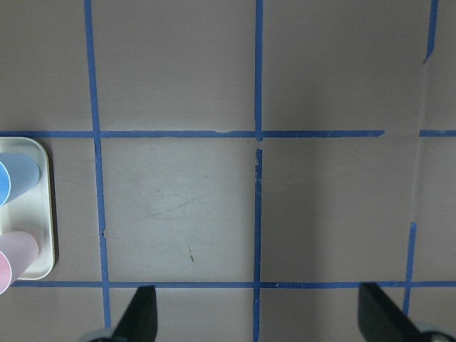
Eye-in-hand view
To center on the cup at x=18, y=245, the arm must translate left.
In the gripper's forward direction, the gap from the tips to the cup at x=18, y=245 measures 29.7 cm.
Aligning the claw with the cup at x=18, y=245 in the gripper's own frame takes 31.5 cm left and 8.0 cm down.
